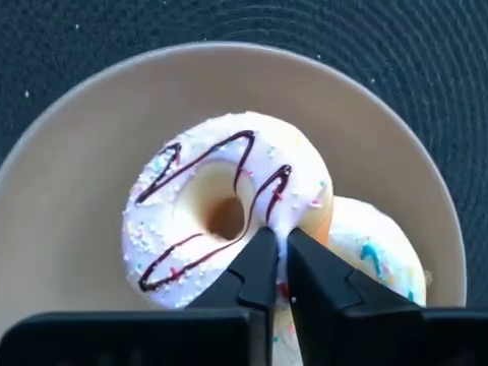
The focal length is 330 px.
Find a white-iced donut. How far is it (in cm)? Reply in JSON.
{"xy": [243, 158], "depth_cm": 10.8}
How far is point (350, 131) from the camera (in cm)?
15.1
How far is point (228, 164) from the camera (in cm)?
10.9
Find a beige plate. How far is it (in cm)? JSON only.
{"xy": [45, 263], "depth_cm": 14.7}
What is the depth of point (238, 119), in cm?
11.2
